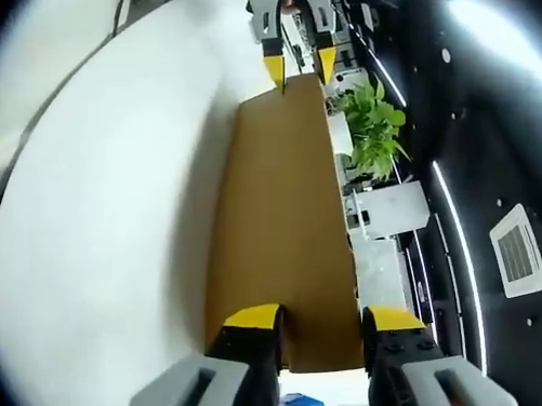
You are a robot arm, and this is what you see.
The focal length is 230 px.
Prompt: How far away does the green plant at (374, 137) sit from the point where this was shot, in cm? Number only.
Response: 69.2

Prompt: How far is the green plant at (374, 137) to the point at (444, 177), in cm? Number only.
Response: 375.9

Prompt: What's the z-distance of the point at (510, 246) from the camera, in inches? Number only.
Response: 55.3

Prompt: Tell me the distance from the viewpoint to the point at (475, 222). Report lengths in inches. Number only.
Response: 92.8

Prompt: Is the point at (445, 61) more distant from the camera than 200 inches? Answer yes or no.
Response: No

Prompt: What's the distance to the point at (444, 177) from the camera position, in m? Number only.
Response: 3.239

